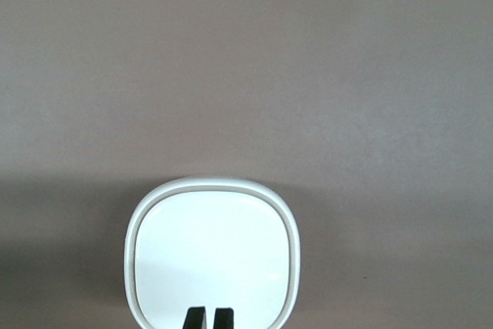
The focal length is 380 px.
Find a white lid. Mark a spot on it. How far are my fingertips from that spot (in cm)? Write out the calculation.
Where the fingertips would meet: pixel (214, 318), depth ≈ 15.5 cm
White lid: pixel (212, 242), depth ≈ 27.8 cm
Ahead = object depth − fingertip depth = 27.8 − 15.5 = 12.3 cm
Right of the fingertips ≈ -0.9 cm
Down from the fingertips ≈ -1.4 cm
Distance = √(ahead² + right² + down²) = √(12.3² + (-0.9)² + (-1.4)²) = 12.4 cm
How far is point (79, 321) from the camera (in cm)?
41.5
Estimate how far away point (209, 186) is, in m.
0.278
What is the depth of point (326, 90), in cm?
40.5
